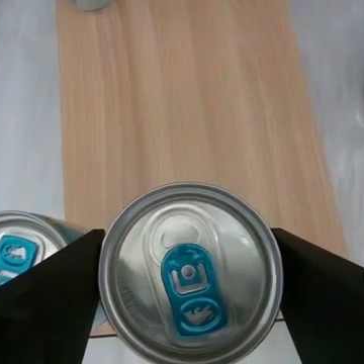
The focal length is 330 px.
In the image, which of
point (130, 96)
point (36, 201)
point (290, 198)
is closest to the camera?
point (290, 198)

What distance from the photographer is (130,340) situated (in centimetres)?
8.3

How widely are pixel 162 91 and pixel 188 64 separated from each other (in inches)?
1.22

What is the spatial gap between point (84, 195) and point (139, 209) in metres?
0.165

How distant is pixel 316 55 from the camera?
31.2 centimetres

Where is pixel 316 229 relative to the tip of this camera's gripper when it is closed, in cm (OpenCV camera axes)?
(9.2, 1.3, 12.2)

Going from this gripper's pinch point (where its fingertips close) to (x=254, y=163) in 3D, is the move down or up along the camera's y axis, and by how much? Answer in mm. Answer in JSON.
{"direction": "up", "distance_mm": 34}

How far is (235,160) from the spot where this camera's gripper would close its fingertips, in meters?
0.147

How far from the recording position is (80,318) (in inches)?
3.08

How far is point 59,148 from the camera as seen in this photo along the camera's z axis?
0.998 ft

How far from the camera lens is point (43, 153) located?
30.4 cm

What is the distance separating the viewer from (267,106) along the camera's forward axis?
256mm

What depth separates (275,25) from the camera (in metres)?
0.271

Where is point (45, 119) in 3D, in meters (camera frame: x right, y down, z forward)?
(-0.134, -0.061, 0.312)

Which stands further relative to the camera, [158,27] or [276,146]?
[158,27]

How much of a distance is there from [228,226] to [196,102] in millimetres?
182

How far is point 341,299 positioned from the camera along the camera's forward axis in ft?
0.232

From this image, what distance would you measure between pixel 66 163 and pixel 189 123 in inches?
4.03

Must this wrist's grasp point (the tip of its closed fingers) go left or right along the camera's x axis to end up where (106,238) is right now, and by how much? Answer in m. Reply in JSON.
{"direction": "left", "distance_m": 0.021}

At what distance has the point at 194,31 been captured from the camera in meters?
0.275

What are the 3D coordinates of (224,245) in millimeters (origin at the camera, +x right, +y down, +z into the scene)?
(12, 18, 93)

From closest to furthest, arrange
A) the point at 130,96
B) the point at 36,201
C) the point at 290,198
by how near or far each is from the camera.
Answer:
the point at 290,198 < the point at 130,96 < the point at 36,201

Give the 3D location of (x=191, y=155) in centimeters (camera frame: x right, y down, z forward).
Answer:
(0.7, -2.0, 25.0)

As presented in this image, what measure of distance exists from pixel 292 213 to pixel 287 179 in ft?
0.081

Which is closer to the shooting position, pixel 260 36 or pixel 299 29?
pixel 260 36
